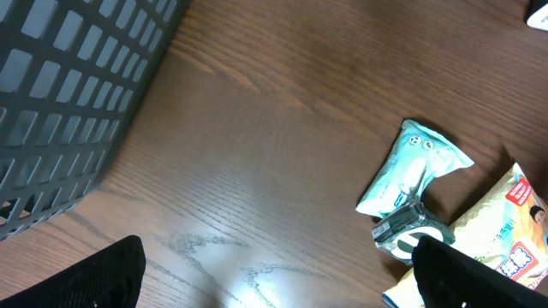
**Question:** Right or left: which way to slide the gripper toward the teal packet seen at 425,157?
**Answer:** right

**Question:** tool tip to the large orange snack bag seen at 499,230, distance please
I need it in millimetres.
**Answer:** approx. 310 millimetres

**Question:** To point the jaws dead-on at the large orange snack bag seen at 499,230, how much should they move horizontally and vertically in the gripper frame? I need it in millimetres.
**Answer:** right: 236 millimetres; down: 127 millimetres

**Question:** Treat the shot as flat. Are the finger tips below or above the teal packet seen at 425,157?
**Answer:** below

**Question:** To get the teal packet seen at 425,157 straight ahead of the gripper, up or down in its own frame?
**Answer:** down

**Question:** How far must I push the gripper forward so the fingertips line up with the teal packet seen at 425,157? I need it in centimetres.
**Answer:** approx. 20.7 centimetres

